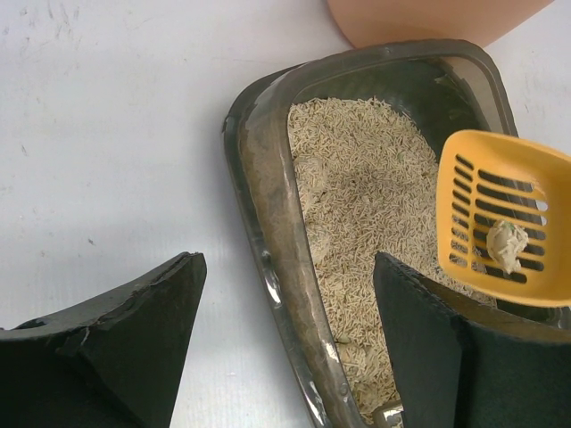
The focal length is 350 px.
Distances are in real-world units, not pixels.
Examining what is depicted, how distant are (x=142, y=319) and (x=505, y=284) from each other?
207mm

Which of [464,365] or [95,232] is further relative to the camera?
[95,232]

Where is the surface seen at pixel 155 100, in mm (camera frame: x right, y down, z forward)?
(-118, -106, 315)

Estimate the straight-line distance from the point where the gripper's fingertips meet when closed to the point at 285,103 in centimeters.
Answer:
12.2

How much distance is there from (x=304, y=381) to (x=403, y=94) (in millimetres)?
296

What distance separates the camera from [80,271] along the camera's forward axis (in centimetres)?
27.6

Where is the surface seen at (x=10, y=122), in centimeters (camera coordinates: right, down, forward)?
(-22.2, -7.6, 27.8)

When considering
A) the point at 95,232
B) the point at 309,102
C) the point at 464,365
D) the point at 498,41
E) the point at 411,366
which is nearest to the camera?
the point at 464,365

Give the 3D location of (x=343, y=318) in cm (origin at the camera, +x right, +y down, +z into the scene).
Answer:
(5.2, 9.0, 31.0)

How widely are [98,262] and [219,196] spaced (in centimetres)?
11.3

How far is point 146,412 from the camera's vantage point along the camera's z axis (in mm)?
95

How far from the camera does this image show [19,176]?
27.4cm

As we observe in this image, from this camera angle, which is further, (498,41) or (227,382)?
(498,41)

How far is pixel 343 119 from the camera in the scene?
35.2 centimetres

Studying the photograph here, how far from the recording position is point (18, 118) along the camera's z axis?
280 mm

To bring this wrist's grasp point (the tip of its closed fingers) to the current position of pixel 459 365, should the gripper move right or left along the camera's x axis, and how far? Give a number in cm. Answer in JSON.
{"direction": "right", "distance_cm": 3.6}

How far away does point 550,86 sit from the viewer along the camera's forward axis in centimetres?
47.5

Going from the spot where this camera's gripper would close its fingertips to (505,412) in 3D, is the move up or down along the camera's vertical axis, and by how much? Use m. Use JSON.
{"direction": "down", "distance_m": 0.017}

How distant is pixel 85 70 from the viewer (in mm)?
301

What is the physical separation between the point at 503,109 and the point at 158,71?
12.09 inches

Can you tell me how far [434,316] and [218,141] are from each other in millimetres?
277

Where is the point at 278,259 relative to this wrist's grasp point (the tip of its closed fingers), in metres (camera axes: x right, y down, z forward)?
(-0.005, 0.011, 0.099)

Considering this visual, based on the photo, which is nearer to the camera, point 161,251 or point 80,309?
point 80,309

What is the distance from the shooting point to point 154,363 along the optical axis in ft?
0.332

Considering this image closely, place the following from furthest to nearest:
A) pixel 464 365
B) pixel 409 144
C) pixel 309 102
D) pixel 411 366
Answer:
1. pixel 409 144
2. pixel 309 102
3. pixel 411 366
4. pixel 464 365

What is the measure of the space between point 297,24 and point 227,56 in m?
0.090

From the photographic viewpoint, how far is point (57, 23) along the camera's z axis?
0.300 metres
